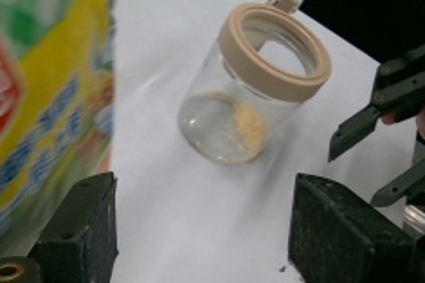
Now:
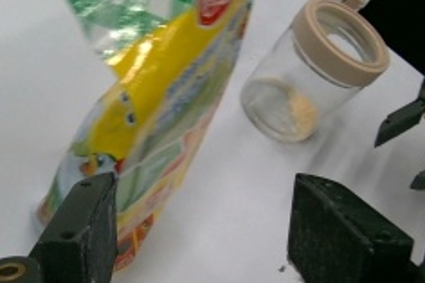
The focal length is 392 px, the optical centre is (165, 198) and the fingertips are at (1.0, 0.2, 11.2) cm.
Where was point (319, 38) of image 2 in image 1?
[247, 53]
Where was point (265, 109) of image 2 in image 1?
[207, 128]
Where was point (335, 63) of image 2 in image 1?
[268, 80]
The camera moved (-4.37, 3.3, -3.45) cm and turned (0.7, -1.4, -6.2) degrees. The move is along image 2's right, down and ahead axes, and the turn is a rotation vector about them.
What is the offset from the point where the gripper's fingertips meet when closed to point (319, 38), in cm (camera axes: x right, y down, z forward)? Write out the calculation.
Same point in image 1: (247, 53)
Lens distortion: small
Without the rotation = (247, 53) rotated by (-0.7, 1.4, 6.2) degrees = (272, 68)
Parallax in x = 272 - 319 = -47 px
Pixels from centre = 272 - 165 = 107 px
Depth = (focal length * move right - pixels from centre * move ahead) / parallax = (392 * (-4.37) - 107 * (-3.45)) / (-47) = (-1713.04 - (-369.15)) / (-47) = -1343.89 / (-47) = 28.6 cm
Right of the camera = (x - centre x) * depth / focal length = (319 - 165) * 28.6 / 392 = 11.2 cm
Down from the camera = (y - centre y) * depth / focal length = (38 - 198) * 28.6 / 392 = -11.7 cm
Offset = (right, down, depth) - fingertips = (11.2, -11.7, 28.6) - (1.0, 0.2, 11.2) = (10.2, -11.9, 17.4) cm
Between the fingers? no
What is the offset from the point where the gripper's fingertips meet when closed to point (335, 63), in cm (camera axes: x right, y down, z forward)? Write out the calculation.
Same point in image 1: (268, 80)
Lens distortion: small
Without the rotation = (268, 80) rotated by (-0.7, 1.4, 6.2) degrees = (290, 97)
Parallax in x = 290 - 335 = -45 px
Pixels from centre = 290 - 165 = 125 px
Depth = (focal length * move right - pixels from centre * move ahead) / parallax = (392 * (-4.37) - 125 * (-3.45)) / (-45) = (-1713.04 - (-431.25)) / (-45) = -1281.79 / (-45) = 28.5 cm
Right of the camera = (x - centre x) * depth / focal length = (335 - 165) * 28.5 / 392 = 12.4 cm
Down from the camera = (y - centre y) * depth / focal length = (63 - 198) * 28.5 / 392 = -9.8 cm
Offset = (right, down, depth) - fingertips = (12.4, -9.8, 28.5) - (1.0, 0.2, 11.2) = (11.4, -10.0, 17.3) cm
Between the fingers? no
